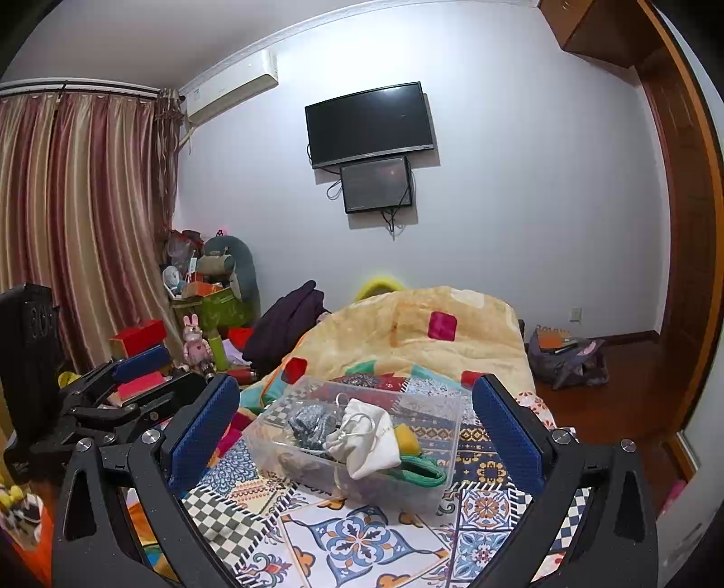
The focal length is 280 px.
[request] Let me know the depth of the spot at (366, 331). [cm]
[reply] 88.4
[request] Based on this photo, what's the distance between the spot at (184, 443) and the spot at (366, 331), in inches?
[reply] 32.4
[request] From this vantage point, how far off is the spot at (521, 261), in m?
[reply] 1.435
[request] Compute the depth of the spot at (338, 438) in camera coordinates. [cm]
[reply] 25.9
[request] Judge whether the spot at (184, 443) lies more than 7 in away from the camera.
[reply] no
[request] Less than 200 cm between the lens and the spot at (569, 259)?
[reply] yes
